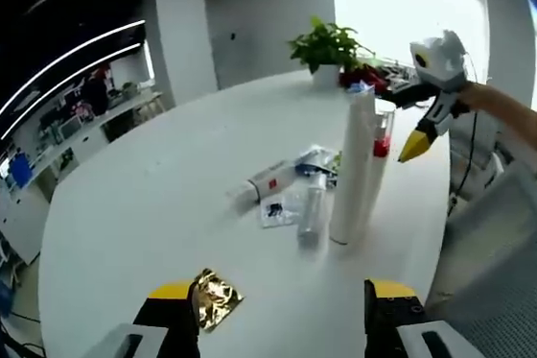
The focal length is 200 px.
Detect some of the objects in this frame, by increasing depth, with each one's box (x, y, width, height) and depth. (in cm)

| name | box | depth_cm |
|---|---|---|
| white paper roll | [329, 89, 46, 156] | 15.6 |
| red clear container | [373, 111, 21, 46] | 17.1 |
| gold foil packet | [195, 269, 49, 63] | 20.6 |
| clear plastic bottle | [297, 174, 29, 73] | 24.7 |
| clear plastic packet | [260, 192, 44, 36] | 30.1 |
| clear plastic packet | [295, 145, 43, 32] | 39.1 |
| green potted plant | [289, 16, 85, 71] | 67.8 |
| green potted plant | [122, 82, 16, 18] | 236.7 |

